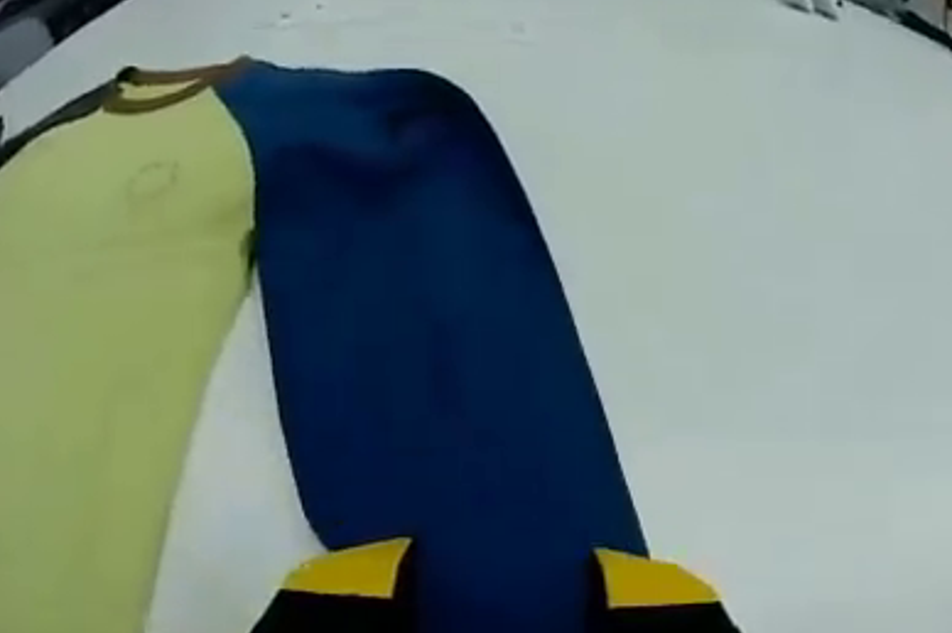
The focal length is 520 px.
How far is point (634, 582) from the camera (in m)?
0.094
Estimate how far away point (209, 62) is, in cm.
34.2
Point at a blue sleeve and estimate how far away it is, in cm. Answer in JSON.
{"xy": [410, 339], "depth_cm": 17.2}
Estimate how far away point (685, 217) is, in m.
0.221
